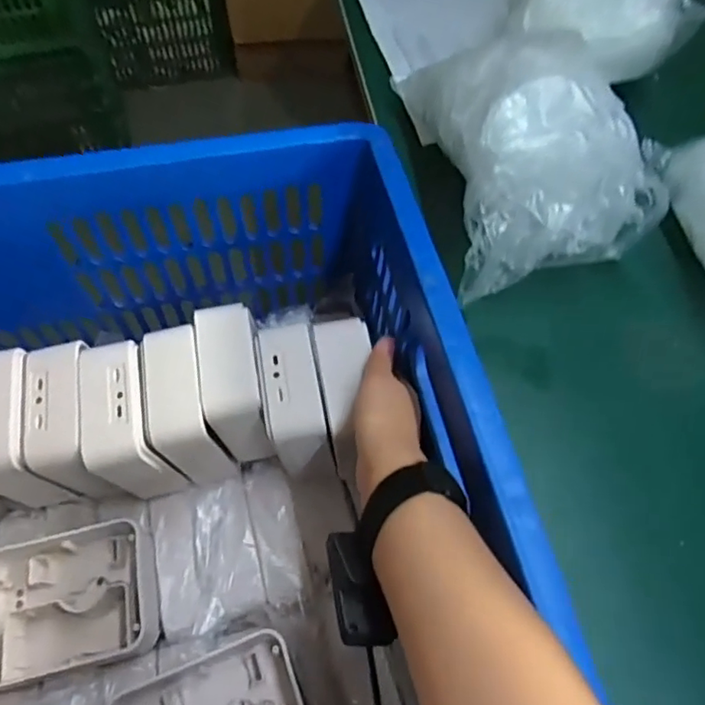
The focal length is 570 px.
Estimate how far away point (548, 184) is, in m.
0.405
